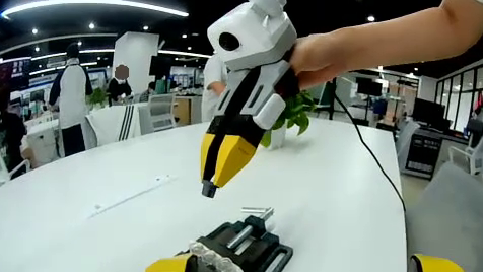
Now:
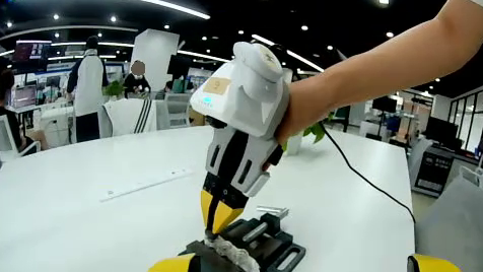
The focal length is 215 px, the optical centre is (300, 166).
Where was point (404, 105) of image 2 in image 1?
[389, 87]
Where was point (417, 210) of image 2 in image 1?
[408, 195]
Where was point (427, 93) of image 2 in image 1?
[412, 75]
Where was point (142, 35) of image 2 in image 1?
[122, 38]
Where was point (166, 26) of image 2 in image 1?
[145, 28]
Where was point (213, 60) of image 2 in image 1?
[195, 57]
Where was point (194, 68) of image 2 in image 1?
[176, 67]
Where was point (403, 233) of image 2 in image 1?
[394, 225]
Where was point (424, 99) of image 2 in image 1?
[410, 81]
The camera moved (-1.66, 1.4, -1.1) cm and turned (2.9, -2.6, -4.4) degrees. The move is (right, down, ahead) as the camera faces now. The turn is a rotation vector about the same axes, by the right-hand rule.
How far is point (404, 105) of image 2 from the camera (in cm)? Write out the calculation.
In image 1: (389, 87)
Lens distortion: too large to triangulate
Depth: about 583.7 cm
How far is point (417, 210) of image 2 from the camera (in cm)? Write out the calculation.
In image 1: (408, 195)
Lens distortion: too large to triangulate
Depth: about 229.4 cm
